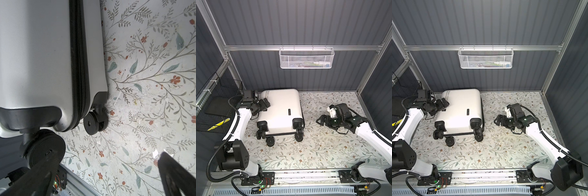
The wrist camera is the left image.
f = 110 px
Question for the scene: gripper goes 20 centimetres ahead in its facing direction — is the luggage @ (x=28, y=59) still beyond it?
No
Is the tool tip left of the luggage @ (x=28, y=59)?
No
